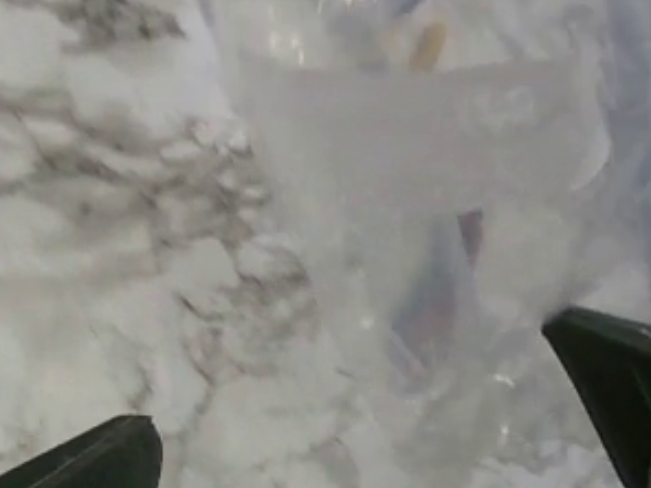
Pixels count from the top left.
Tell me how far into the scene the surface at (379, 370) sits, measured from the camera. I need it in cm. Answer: 51.4 cm
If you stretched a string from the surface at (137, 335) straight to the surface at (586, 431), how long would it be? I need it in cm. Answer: 43.6 cm
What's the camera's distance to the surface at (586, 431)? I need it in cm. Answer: 69.1 cm
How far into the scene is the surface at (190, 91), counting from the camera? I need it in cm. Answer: 44.8 cm
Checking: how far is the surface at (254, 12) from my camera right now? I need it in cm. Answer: 49.0 cm
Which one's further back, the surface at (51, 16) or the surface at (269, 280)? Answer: the surface at (269, 280)
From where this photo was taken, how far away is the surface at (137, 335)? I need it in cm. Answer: 39.7 cm
